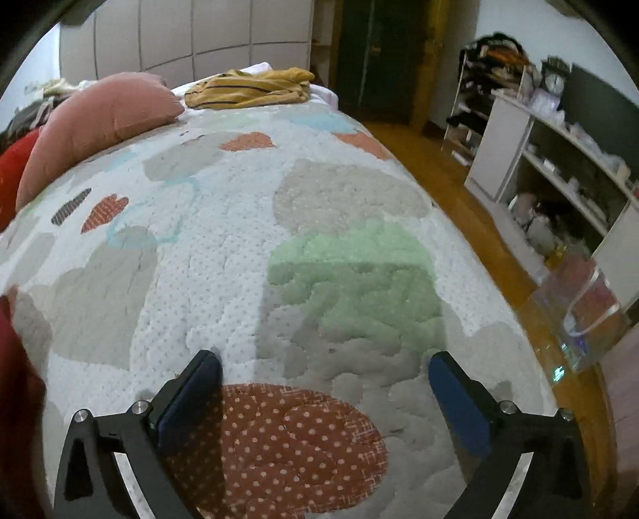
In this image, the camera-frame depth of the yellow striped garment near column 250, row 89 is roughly 41 cm.
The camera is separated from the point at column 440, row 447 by 7 cm.
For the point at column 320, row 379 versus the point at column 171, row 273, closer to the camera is the point at column 320, row 379.
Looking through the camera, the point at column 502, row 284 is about 87 cm away.
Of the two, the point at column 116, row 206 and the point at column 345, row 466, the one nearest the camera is the point at column 345, row 466.
